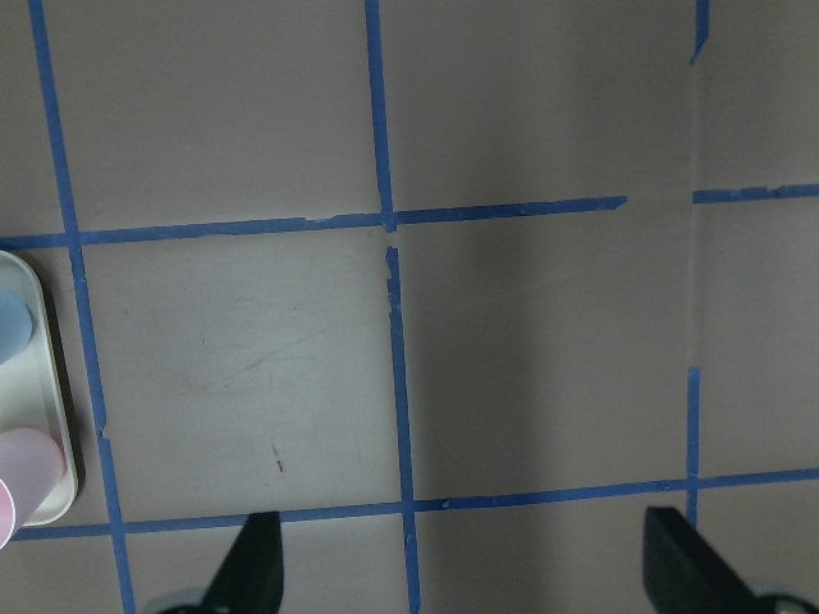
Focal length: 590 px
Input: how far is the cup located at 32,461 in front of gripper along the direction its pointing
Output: 261 millimetres
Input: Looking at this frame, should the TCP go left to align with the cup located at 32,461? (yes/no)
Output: yes
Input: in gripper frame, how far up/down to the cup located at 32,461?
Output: 84 millimetres down
